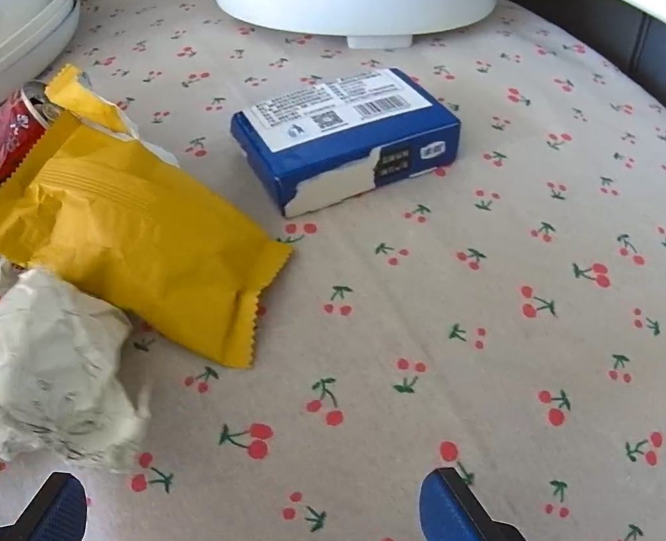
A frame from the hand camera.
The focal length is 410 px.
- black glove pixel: Not in frame.
- the surface at column 362, row 519 z-depth: 0.13 m.
- the surface at column 469, row 181 distance from lens: 0.21 m.
- depth of the blue box at column 348, row 136: 0.19 m.
- the yellow wrapper at column 130, row 229 camera depth: 0.15 m.
